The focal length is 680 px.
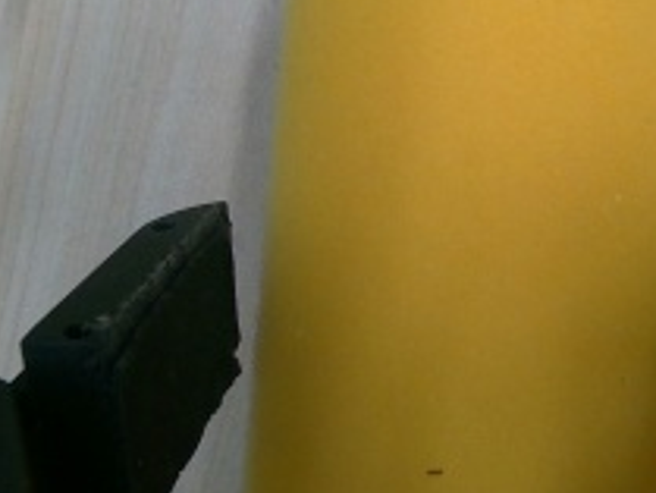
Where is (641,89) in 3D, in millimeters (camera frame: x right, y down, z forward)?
(45, -22, 91)

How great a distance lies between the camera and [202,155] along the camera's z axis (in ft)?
0.448

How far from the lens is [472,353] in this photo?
0.307ft

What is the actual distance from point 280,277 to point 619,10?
0.061 m

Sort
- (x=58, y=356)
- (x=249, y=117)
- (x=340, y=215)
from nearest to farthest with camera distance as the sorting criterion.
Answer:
(x=58, y=356), (x=340, y=215), (x=249, y=117)

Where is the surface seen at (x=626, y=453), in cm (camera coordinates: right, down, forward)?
(4.1, 2.9, 9.1)

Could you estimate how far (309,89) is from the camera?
9.1 cm

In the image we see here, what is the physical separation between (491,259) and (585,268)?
0.012 meters

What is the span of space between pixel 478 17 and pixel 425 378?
5.2cm

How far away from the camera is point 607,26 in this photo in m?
0.092

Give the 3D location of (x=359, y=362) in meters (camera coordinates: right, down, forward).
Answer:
(0.005, 0.016, 0.096)

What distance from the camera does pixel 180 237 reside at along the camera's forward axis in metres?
0.088

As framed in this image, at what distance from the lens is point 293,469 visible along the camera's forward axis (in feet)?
0.322

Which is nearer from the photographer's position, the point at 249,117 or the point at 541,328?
the point at 541,328

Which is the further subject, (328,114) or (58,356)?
(328,114)

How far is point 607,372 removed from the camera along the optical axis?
8.9cm

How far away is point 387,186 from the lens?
0.096 meters

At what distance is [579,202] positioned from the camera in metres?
0.088

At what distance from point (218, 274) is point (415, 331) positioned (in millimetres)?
28

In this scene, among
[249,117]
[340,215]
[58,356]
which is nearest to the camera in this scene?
[58,356]

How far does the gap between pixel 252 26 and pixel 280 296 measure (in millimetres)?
71

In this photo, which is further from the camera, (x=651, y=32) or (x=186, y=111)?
(x=186, y=111)

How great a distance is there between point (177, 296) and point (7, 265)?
0.249 ft
